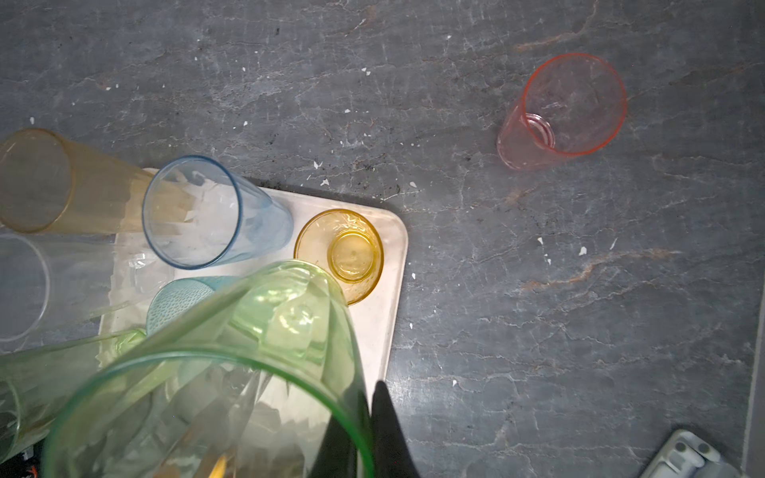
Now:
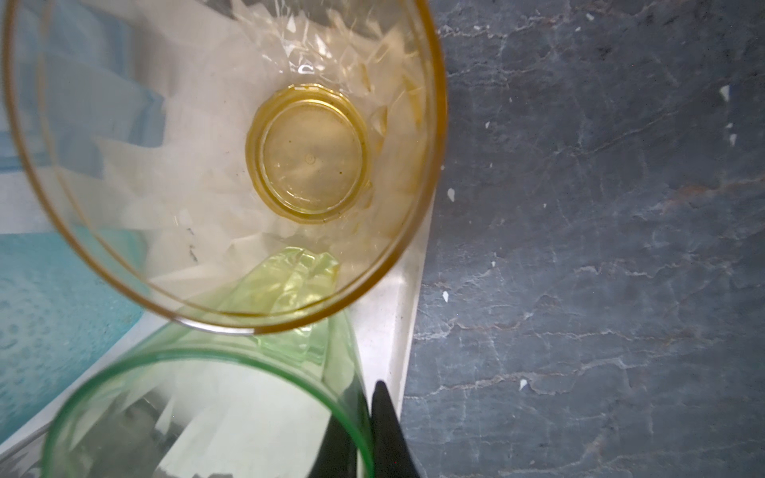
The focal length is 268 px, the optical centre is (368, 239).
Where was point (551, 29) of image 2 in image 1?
[455, 211]
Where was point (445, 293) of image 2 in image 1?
[410, 324]
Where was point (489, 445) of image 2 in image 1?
[436, 421]
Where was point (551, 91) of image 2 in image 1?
[457, 235]
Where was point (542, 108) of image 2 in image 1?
[454, 241]
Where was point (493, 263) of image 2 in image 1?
[434, 311]
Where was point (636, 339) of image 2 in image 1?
[517, 363]
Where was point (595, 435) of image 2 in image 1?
[501, 425]
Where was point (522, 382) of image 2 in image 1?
[454, 382]
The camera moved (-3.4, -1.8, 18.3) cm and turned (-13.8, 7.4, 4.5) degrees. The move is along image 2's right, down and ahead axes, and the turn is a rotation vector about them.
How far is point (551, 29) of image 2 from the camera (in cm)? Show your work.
In image 1: (455, 211)
Lens distortion: small, but non-square pixels can throw off triangulation
Estimated depth ≈ 13.5 cm
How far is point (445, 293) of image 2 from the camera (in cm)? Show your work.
In image 1: (410, 324)
Lens distortion: small
Without the rotation = (410, 324) rotated by (13.8, -7.4, -4.5) degrees = (378, 254)
Shift in x = 378 − 445 = -67 px
Pixels from centre = 378 − 368 = 10 px
Depth = (focal length × move right − pixels from centre × move ahead) / shift = (268 × (-3.4) − 10 × 18.3) / (-67) = (-911.2 − 183) / (-67) = -1094.2 / (-67) = 16.3 cm
